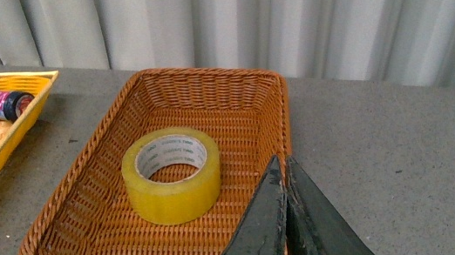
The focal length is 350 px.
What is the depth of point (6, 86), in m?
0.567
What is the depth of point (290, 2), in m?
0.622
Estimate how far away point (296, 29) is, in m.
0.640
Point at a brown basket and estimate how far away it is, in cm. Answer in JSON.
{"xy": [85, 242], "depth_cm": 35.7}
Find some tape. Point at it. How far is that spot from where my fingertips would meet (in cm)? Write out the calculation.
Where the fingertips would meet: pixel (271, 163), depth ≈ 10.0 cm
Tape: pixel (175, 203), depth ≈ 36.0 cm
Ahead = object depth - fingertip depth = 36.0 - 10.0 = 26.0 cm
Right of the fingertips ≈ -8.0 cm
Down from the fingertips ≈ 10.0 cm
Distance = √(ahead² + right² + down²) = √(26.0² + (-8.0)² + 10.0²) = 29.0 cm
